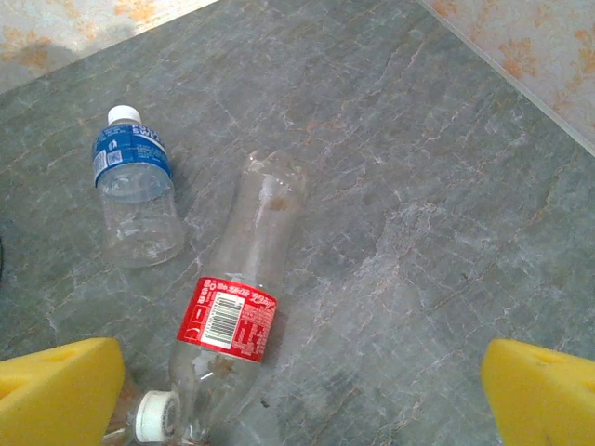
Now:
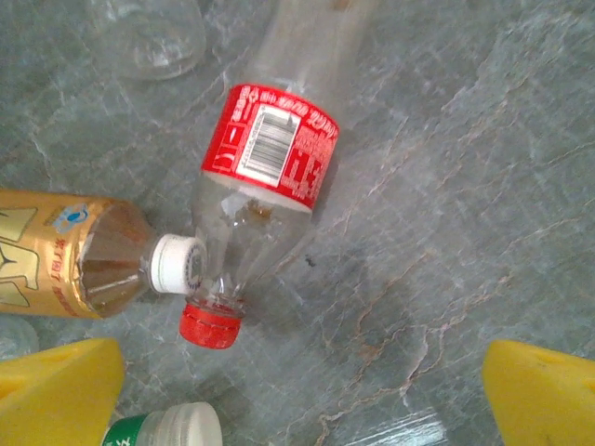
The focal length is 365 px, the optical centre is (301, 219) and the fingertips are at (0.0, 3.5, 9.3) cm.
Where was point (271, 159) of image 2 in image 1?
[225, 329]
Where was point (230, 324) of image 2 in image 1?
out of view
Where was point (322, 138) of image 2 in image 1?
[261, 310]
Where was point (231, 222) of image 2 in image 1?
[198, 377]
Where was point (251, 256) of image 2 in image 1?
[215, 403]
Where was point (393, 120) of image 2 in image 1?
[320, 285]
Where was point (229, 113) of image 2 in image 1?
[196, 298]
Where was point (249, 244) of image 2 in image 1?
[212, 394]
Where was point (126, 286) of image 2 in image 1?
[114, 439]
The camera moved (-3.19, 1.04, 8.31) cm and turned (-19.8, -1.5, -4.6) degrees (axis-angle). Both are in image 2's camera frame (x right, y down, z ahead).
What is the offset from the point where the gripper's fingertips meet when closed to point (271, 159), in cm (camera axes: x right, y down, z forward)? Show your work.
In image 1: (225, 329)
Lens distortion: small
Corrected for the turn = (225, 329) rotated by (19.8, 1.5, 4.6) degrees = (234, 194)
Disparity in x = 234 - 271 = -37 px
Pixels from centre = 234 - 301 = -67 px
Depth = (focal length * move right - pixels from centre * move ahead) / disparity = (365 * (-3.19) - (-67) * 8.31) / (-37) = (-1164.35 - (-556.77)) / (-37) = -607.58 / (-37) = 16.4 cm
Right of the camera = (x - centre x) * depth / focal length = (271 - 301) * 16.4 / 365 = -1.3 cm
Down from the camera = (y - centre y) * depth / focal length = (159 - 219) * 16.4 / 365 = -2.7 cm
From the fingertips = (right, down, depth) - fingertips = (-1.3, -2.7, 16.4) - (0.0, 3.5, 9.3) = (-1.3, -6.2, 7.1) cm
Between the fingers? no
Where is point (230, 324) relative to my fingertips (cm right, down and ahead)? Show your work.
In image 1: out of view, so can't triangulate
Estimated depth: about 17.8 cm
Right of the camera = (x - centre x) * depth / focal length = (230 - 301) * 17.8 / 365 = -3.5 cm
Down from the camera = (y - centre y) * depth / focal length = (324 - 219) * 17.8 / 365 = 5.1 cm
From the fingertips = (right, down, depth) - fingertips = (-3.5, 5.1, 17.8) - (0.0, 3.5, 9.3) = (-3.5, 1.6, 8.5) cm
Between the fingers? no
